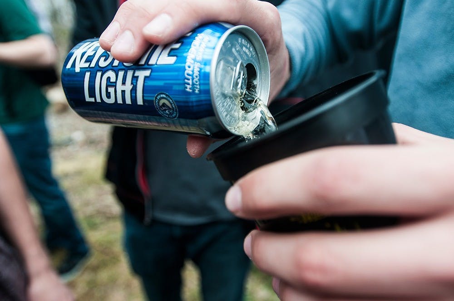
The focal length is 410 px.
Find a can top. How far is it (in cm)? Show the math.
Location: (239, 78)
Opposite edges: (235, 134), (242, 25)
Size in the image = √((242 - 235)² + (134 - 25)²) = 109 px
Physical size ≈ 5.9 cm
Distance from the camera = focal length × physical size / size in the image = 410 × 5.9 / 109 = 22.2 cm
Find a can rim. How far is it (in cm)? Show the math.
Location: (259, 55)
Opposite edges: (226, 130), (248, 26)
Size in the image = √((248 - 226)² + (130 - 26)²) = 106 px
Physical size ≈ 5.7 cm
Distance from the camera = focal length × physical size / size in the image = 410 × 5.7 / 106 = 22.0 cm
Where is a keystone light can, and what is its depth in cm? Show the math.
Location: (172, 82)
Opposite edges: (65, 89), (268, 77)
Size in the image = √((268 - 65)² + (89 - 77)²) = 203 px
Physical size ≈ 10.9 cm
Distance from the camera = focal length × physical size / size in the image = 410 × 10.9 / 203 = 22.0 cm
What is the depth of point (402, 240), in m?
0.141
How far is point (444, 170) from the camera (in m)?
0.138
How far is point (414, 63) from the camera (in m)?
0.225
